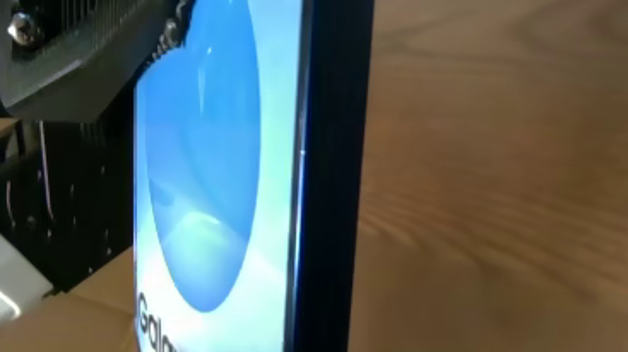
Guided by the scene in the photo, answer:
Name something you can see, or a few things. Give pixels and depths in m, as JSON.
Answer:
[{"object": "phone", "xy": [221, 195], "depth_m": 0.076}]

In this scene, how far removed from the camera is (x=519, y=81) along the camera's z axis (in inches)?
21.20

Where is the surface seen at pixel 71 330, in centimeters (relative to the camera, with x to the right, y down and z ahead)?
(-39.2, 25.1, 89.4)

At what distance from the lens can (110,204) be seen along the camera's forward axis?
8.95 inches

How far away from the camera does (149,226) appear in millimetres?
111

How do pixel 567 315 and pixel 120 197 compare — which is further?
pixel 567 315

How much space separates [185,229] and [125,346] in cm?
93.1

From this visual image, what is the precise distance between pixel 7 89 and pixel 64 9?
24 mm

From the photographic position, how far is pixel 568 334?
38.7 centimetres

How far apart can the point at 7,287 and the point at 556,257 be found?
37.1cm

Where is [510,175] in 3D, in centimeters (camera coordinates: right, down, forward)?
(17.7, -0.1, 49.3)

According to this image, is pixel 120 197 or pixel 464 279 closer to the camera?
pixel 120 197

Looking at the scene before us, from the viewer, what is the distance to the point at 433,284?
50.2 cm

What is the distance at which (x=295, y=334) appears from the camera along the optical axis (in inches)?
2.34

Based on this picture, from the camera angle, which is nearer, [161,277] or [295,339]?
[295,339]

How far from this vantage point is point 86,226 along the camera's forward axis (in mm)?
226

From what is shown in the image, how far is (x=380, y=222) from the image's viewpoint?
0.596 metres

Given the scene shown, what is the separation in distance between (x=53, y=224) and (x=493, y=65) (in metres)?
0.477
